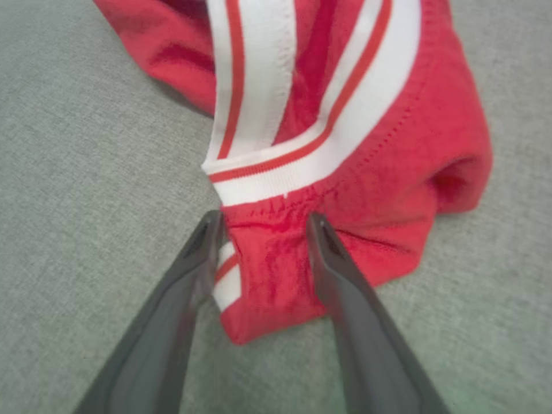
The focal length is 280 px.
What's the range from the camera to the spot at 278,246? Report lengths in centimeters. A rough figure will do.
9 centimeters

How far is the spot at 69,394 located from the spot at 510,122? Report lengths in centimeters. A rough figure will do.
19 centimeters

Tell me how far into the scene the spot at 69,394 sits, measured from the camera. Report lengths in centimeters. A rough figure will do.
8 centimeters

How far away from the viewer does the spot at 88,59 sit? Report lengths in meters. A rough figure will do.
0.15 meters

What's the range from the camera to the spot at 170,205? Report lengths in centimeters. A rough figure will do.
11 centimeters

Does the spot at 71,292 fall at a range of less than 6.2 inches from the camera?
yes

